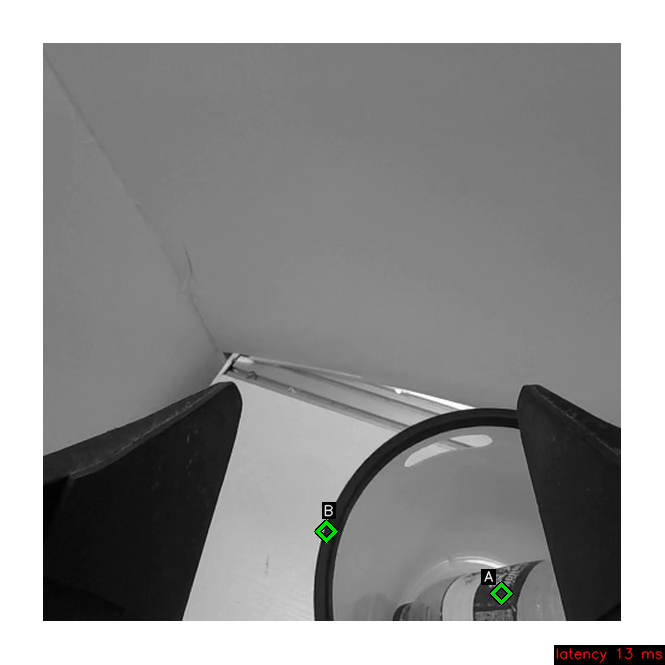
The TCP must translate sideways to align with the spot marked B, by 3.3 centimeters to the left.
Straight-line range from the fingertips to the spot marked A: 21.3 centimeters.
